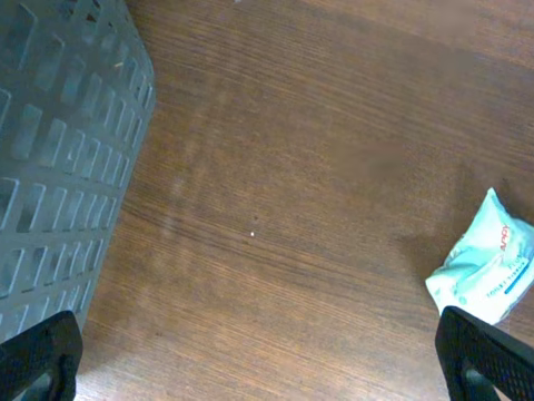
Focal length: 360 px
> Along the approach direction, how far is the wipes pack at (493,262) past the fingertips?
18.3 cm
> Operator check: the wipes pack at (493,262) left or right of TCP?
right
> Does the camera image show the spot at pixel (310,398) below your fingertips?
yes
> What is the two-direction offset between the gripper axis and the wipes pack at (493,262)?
19.8 cm to the right / 11.0 cm down
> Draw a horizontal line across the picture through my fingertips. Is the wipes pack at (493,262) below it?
no
